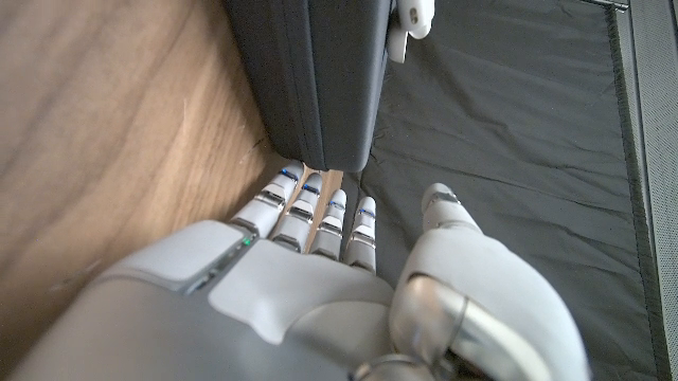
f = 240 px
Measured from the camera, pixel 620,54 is 31 inches away.
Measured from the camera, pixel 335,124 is 5 inches away.
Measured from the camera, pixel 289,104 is 5 inches away.
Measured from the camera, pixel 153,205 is 4 inches away.
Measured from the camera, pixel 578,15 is 33 inches away.
